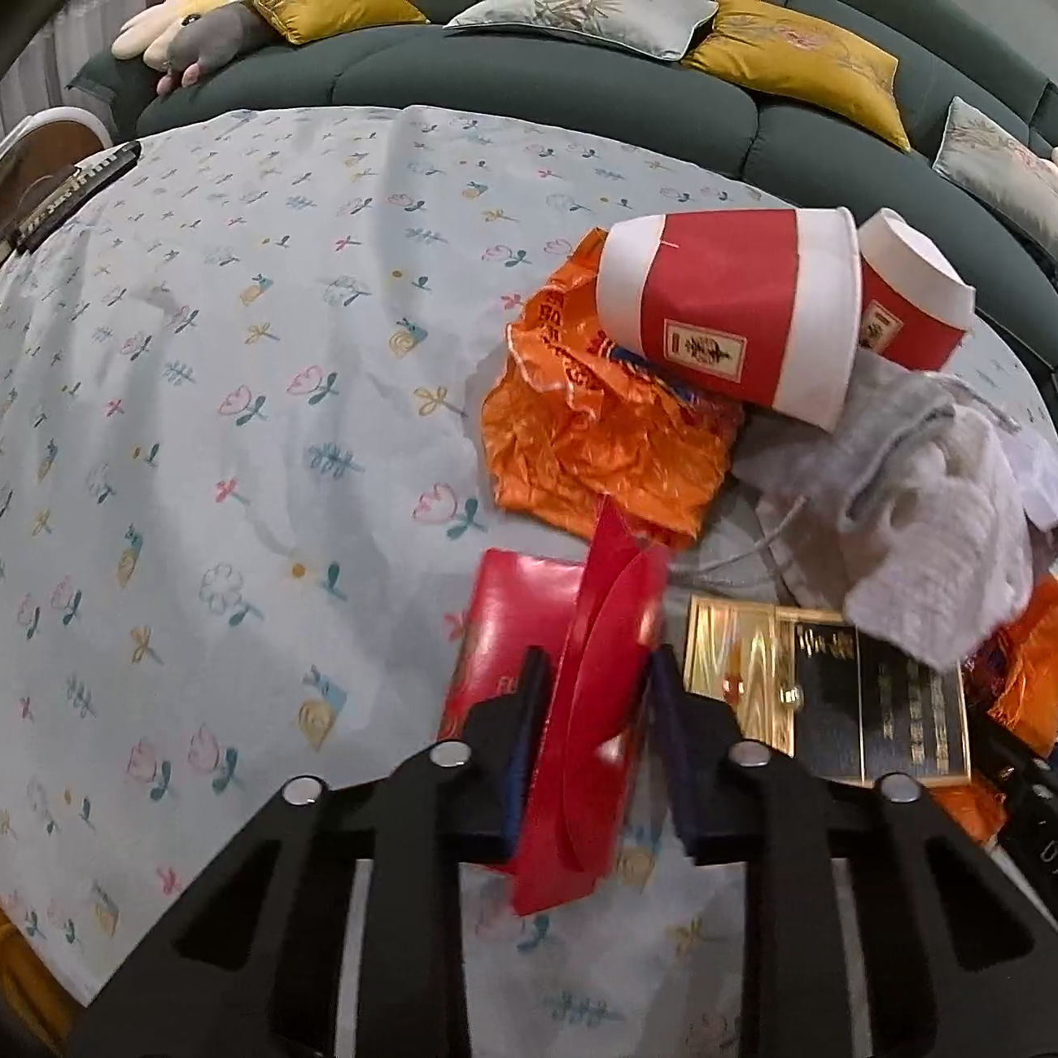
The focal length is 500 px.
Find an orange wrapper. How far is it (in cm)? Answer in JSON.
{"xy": [581, 424], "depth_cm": 15.3}
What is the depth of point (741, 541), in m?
0.166
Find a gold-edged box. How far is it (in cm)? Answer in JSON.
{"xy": [821, 692], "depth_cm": 12.6}
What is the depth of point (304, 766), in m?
0.110
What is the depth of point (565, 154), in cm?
26.7
